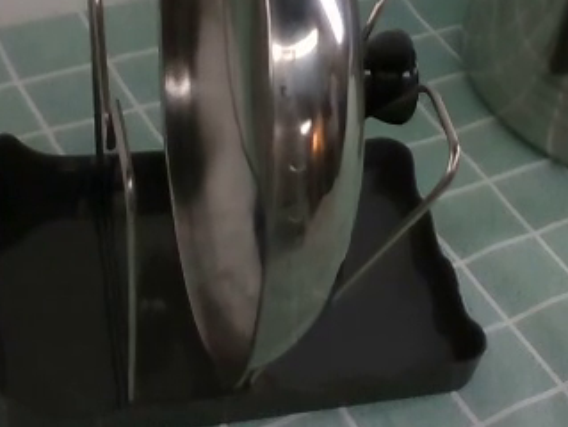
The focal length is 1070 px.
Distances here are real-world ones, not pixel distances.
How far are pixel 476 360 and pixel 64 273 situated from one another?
19.7 cm

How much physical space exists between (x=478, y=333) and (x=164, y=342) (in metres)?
0.146

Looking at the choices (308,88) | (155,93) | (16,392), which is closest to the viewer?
(308,88)

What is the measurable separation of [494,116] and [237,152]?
0.732 feet

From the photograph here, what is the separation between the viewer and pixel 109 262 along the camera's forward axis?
0.528 m

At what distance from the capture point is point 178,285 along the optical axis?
52.1 centimetres

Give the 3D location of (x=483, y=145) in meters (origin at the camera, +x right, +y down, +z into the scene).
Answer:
(0.118, -0.041, 0.628)

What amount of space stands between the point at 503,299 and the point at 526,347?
0.101ft

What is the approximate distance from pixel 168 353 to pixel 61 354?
0.046m

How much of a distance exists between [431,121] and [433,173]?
0.154 feet

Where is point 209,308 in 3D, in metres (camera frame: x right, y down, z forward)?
(-0.033, 0.042, 0.477)

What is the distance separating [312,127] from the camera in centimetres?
34.2

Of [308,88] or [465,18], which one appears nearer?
[308,88]

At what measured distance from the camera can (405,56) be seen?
416 mm

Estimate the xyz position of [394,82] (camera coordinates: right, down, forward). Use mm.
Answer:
(43, -51, 414)

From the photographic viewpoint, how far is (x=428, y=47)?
68.6 centimetres

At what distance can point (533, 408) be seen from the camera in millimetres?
497

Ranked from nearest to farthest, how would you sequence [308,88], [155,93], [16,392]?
[308,88] → [16,392] → [155,93]

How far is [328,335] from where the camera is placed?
0.511m

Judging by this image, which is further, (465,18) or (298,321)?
(465,18)

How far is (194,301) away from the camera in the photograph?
0.486m

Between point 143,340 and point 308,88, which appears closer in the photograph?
point 308,88

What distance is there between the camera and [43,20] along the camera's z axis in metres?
0.647
